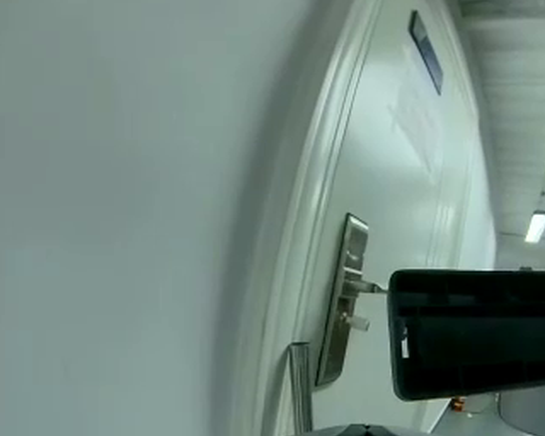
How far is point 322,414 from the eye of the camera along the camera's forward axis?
16.26 inches

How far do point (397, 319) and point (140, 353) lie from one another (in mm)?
251

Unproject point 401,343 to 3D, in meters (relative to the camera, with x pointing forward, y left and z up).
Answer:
(0.076, -0.045, -0.044)

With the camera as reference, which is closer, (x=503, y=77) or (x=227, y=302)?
(x=227, y=302)

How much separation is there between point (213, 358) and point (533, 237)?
4.052m

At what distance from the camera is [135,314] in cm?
23.4

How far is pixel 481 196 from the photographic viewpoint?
145.6cm

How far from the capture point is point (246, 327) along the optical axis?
1.013ft

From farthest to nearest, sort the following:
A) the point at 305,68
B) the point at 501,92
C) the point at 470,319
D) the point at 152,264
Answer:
the point at 501,92, the point at 305,68, the point at 152,264, the point at 470,319

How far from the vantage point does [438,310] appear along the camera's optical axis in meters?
0.078

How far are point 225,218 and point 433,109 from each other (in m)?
0.745

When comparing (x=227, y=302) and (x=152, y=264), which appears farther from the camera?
(x=227, y=302)

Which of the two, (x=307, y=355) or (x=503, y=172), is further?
(x=503, y=172)

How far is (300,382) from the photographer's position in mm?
318

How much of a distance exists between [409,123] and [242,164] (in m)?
0.492

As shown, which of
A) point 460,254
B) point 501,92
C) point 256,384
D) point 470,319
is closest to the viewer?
point 470,319

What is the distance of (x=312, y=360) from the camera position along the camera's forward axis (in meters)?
0.394

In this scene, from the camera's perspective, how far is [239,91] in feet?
1.007

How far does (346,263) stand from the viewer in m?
0.433

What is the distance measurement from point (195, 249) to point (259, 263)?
82 millimetres

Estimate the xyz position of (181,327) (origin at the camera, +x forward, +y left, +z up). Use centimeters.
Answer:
(26.3, 10.1, -10.8)

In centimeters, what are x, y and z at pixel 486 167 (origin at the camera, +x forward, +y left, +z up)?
(157.3, -154.6, 50.2)
